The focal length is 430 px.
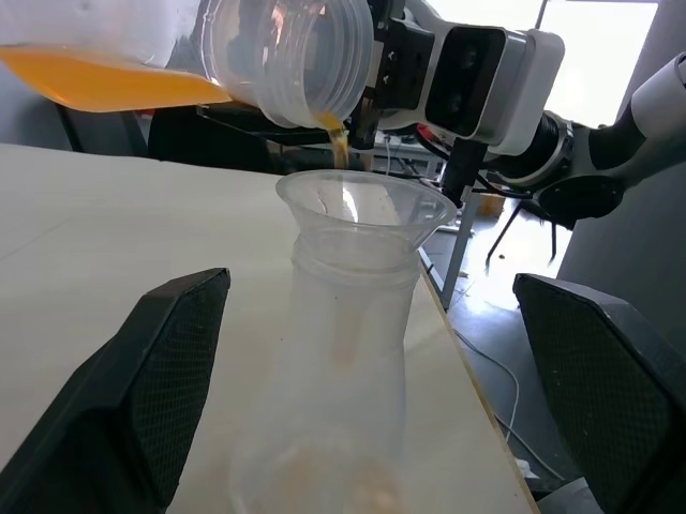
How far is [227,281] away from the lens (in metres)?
0.105

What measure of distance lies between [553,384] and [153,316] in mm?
76

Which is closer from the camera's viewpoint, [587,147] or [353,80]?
[353,80]

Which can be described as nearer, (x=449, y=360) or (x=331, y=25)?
(x=331, y=25)

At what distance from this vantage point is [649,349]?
64mm

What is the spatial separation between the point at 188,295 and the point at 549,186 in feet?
0.945

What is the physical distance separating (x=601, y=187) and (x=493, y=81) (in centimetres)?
16.6

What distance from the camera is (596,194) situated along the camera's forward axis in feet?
0.977

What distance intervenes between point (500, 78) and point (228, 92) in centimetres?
11.1

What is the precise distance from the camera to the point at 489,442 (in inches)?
10.43

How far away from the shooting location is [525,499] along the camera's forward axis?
8.97 inches

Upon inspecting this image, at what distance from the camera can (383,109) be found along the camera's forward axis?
0.614 feet

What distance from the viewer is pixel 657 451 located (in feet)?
0.197

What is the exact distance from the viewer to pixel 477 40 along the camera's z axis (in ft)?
0.572

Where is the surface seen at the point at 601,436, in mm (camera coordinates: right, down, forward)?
(42, 29, 69)

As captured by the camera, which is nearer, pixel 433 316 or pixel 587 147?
pixel 587 147

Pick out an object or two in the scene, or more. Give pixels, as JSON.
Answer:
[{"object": "funnel", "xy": [359, 220]}]

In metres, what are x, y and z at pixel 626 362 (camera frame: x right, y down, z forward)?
(0.043, 0.016, 0.064)
